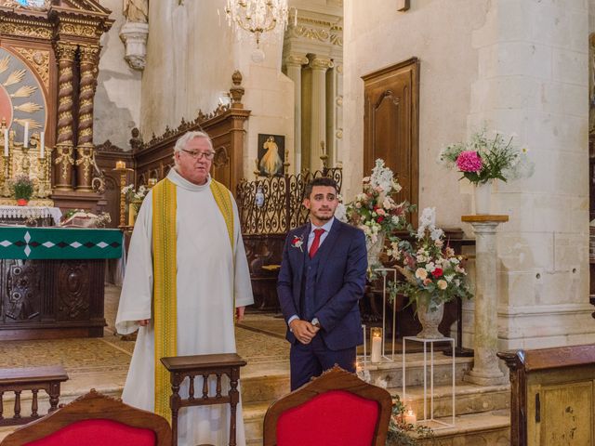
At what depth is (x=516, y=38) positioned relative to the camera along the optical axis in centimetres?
639

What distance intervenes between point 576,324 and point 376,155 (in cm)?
268

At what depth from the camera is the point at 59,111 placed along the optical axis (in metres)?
13.1

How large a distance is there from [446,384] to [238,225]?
2681 millimetres

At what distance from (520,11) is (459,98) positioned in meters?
0.91

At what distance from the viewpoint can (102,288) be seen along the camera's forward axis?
24.2ft

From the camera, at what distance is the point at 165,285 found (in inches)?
155

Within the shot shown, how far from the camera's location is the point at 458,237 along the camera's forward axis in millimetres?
6570

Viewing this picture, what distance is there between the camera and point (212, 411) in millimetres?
3980

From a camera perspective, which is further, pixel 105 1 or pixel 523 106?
pixel 105 1

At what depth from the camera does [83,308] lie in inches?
290

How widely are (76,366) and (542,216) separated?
413 centimetres

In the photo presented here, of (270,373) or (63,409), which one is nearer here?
(63,409)

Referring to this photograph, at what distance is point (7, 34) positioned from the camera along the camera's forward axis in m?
13.2

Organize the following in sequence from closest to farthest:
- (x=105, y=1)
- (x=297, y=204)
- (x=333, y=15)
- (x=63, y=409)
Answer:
(x=63, y=409)
(x=297, y=204)
(x=333, y=15)
(x=105, y=1)

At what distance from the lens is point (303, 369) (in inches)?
160

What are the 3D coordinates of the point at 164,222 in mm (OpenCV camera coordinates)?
(-717, -2, 3932)

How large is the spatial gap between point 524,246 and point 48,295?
14.9 ft

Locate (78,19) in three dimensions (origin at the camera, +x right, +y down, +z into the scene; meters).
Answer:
(-3.91, -3.63, 13.06)

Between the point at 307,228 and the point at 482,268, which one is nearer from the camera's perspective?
the point at 307,228

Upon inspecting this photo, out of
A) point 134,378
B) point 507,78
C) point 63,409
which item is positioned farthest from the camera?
point 507,78

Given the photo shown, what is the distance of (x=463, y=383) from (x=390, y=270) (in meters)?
1.17

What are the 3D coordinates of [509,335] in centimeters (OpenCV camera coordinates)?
(180, 96, 618)
